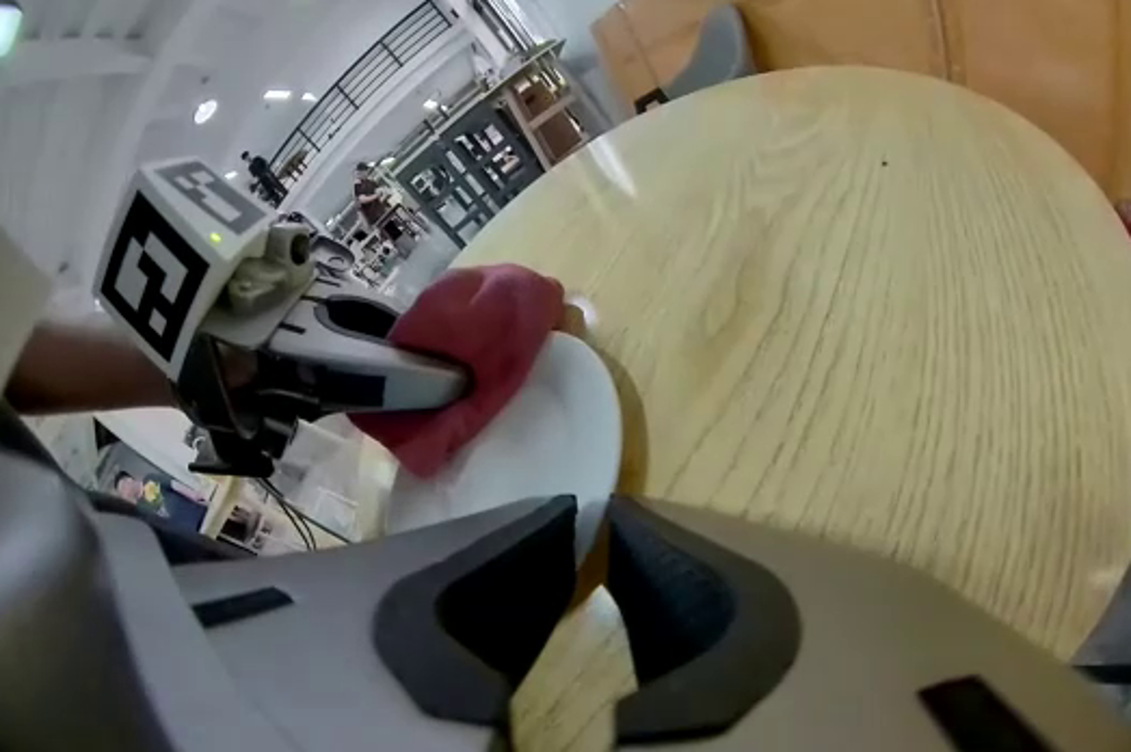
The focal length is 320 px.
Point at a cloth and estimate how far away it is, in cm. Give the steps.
Pixel: (468, 353)
Endpoints: (407, 311), (509, 399)
Span in the image = √((509 - 407)² + (399 - 311)²) = 135 px
Physical span ≈ 7.6 cm
Distance from the camera = focal length · physical span / span in the image = 320 · 7.6 / 135 = 18.0 cm
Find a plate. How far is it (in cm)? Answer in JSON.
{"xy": [537, 426], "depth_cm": 14.7}
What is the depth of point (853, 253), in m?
0.121
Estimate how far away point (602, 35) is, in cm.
133.8
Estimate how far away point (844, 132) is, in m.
0.168
